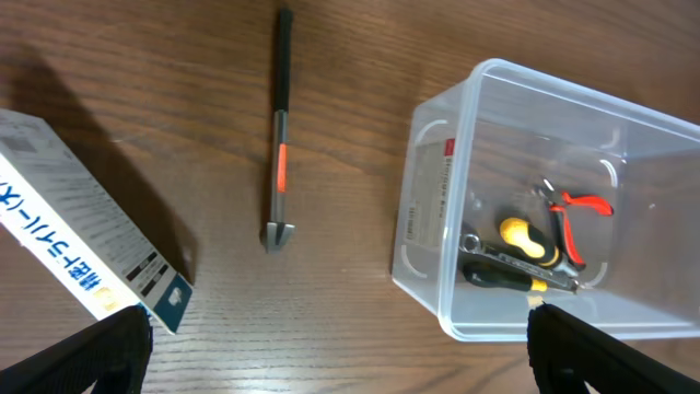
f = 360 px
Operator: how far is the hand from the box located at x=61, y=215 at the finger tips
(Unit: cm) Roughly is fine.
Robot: 16 cm
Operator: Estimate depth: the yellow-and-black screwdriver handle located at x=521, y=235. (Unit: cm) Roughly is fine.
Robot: 33 cm
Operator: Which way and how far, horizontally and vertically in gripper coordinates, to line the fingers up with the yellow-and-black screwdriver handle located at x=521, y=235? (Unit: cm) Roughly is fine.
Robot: right: 16 cm, then down: 11 cm
